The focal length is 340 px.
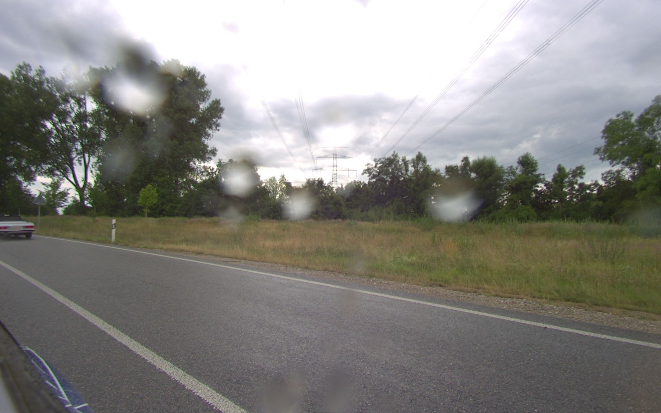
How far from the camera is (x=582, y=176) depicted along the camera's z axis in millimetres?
41079

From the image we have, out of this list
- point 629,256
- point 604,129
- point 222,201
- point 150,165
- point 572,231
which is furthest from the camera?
point 150,165

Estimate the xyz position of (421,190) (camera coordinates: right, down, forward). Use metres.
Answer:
(12.96, -1.97, 46.29)

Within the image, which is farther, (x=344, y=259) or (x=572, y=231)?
(x=572, y=231)

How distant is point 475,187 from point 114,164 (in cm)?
6484

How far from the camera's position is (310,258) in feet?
35.0

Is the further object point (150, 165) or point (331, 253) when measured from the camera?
point (150, 165)

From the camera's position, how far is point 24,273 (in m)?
8.40

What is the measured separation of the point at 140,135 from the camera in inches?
2502

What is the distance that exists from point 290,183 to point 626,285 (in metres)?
53.0

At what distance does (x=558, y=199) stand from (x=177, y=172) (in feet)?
209

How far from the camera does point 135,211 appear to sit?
6029 centimetres

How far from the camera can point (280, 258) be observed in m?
11.1

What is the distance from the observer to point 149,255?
1157 centimetres

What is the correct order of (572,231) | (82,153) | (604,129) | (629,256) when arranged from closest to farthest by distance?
(629,256)
(572,231)
(604,129)
(82,153)

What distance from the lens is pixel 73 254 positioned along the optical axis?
39.4 feet

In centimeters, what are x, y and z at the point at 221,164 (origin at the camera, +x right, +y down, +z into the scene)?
(-1911, -726, 6317)

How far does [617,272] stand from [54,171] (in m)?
87.8

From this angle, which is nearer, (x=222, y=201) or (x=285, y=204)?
(x=285, y=204)

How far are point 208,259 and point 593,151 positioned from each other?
40532 millimetres

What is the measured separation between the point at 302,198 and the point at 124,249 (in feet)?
141

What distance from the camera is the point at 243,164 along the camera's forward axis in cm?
6617

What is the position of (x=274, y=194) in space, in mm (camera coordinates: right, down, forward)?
(-7290, -1505, 49473)
